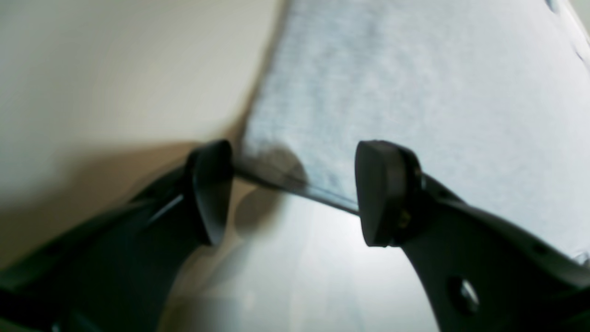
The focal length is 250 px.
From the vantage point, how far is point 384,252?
149 mm

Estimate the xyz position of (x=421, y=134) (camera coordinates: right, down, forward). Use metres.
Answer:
(0.088, -0.025, 0.181)

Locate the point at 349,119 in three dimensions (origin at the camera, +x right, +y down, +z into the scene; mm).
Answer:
(30, -29, 150)

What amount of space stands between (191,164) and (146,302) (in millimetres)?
40

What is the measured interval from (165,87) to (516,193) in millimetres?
290

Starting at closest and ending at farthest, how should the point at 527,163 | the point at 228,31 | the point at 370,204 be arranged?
1. the point at 370,204
2. the point at 228,31
3. the point at 527,163

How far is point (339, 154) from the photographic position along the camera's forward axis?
142 millimetres

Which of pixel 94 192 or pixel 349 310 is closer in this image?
pixel 94 192

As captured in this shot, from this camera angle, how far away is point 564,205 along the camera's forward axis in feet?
0.867

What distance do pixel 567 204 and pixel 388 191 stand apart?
328 mm

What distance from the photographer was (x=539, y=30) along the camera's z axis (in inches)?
12.20

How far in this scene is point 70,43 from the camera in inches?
3.82

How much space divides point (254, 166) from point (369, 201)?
0.057 m

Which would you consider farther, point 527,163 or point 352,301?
point 527,163

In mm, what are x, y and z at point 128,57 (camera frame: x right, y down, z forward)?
(-72, -47, 105)

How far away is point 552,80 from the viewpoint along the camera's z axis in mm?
304

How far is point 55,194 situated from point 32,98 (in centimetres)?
3.6

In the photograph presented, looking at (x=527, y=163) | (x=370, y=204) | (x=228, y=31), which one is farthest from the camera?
(x=527, y=163)

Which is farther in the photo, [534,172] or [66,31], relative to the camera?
[534,172]

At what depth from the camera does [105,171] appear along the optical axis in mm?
95

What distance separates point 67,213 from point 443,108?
0.761ft

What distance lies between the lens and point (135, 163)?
0.099m

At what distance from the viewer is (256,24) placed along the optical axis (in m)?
0.133
